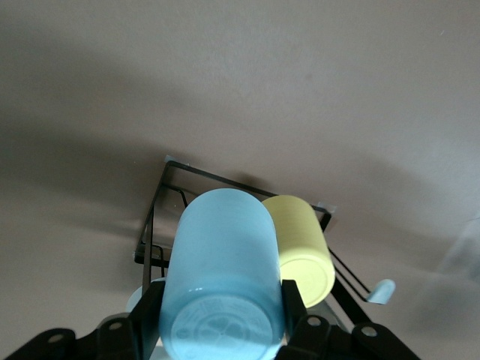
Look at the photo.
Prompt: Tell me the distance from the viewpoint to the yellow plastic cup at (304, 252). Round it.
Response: Depth: 21 centimeters.

